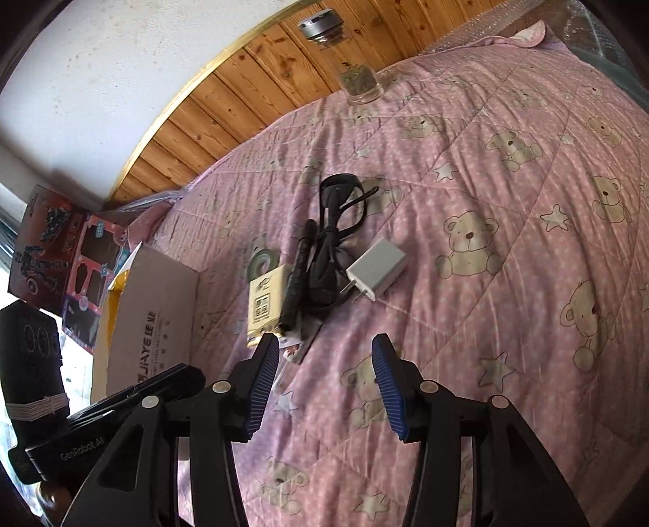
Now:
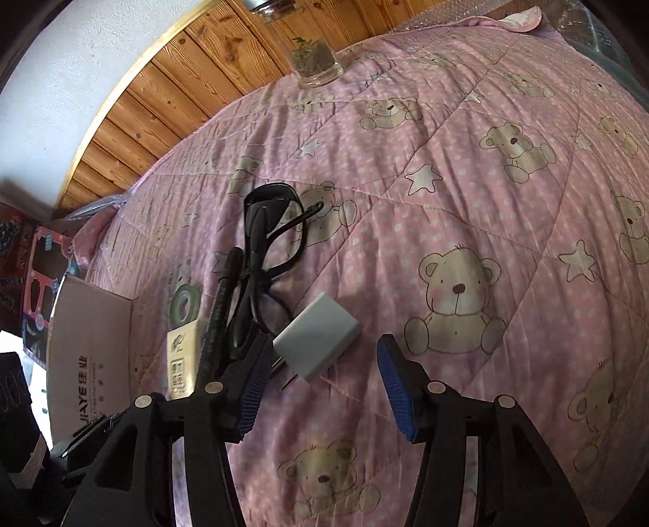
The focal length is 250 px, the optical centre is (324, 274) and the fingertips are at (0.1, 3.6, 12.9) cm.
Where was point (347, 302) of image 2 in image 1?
[396, 248]
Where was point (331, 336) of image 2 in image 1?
[388, 264]
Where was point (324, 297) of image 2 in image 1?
[383, 240]
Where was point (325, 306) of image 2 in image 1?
[383, 245]
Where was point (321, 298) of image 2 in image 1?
[380, 240]
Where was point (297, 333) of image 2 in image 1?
[365, 263]
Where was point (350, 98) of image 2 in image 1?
[392, 114]
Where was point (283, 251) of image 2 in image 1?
[349, 220]
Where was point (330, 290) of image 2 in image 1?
[385, 242]
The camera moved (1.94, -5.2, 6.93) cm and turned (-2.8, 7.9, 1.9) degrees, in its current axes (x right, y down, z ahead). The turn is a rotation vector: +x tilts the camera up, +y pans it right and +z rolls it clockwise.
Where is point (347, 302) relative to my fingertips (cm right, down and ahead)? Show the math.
Same point in image 1: (396, 248)
Lens distortion: small
Corrected for the turn = (396, 248) rotated by (2.8, -7.9, -1.9) degrees = (359, 235)
Shift in y = 235 − 302 = -67 px
Pixels from centre = 235 − 274 = -39 px
Depth = (focal length × move down − pixels from centre × move ahead) / shift = (250 × (-5.2) − (-39) × 6.93) / (-67) = (-1300 − (-270.27)) / (-67) = -1029.73 / (-67) = 15.4 cm
Right of the camera = (x − centre x) × depth / focal length = (347 − 324) × 15.4 / 250 = 1.4 cm
Down from the camera = (y − centre y) × depth / focal length = (302 − 274) × 15.4 / 250 = 1.7 cm
Offset = (right, down, depth) − fingertips = (1.4, 1.7, 15.4) − (0.1, 3.6, 12.9) = (1.3, -1.9, 2.5) cm
Between the fingers? no
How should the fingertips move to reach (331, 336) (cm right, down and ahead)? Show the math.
Same point in image 1: (388, 264)
Lens distortion: small
Corrected for the turn = (388, 264) rotated by (2.8, -7.9, -1.9) degrees = (352, 251)
Shift in y = 251 − 336 = -85 px
Pixels from centre = 251 − 274 = -23 px
Depth = (focal length × move down − pixels from centre × move ahead) / shift = (250 × (-5.2) − (-23) × 6.93) / (-85) = (-1300 − (-159.39)) / (-85) = -1140.61 / (-85) = 13.4 cm
Right of the camera = (x − centre x) × depth / focal length = (331 − 324) × 13.4 / 250 = 0.4 cm
Down from the camera = (y − centre y) × depth / focal length = (336 − 274) × 13.4 / 250 = 3.3 cm
Offset = (right, down, depth) − fingertips = (0.4, 3.3, 13.4) − (0.1, 3.6, 12.9) = (0.3, -0.3, 0.5) cm
Between the fingers? maybe
